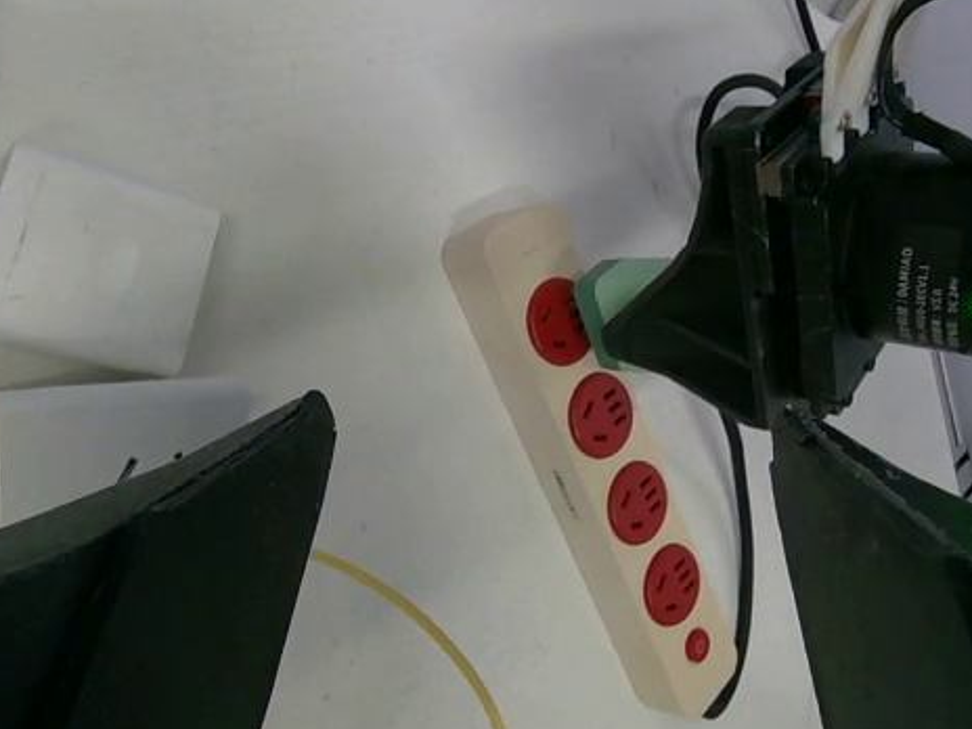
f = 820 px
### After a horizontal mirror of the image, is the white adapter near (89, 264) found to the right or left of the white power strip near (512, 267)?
right

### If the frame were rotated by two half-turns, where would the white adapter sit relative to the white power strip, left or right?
left

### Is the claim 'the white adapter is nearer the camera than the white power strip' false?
no

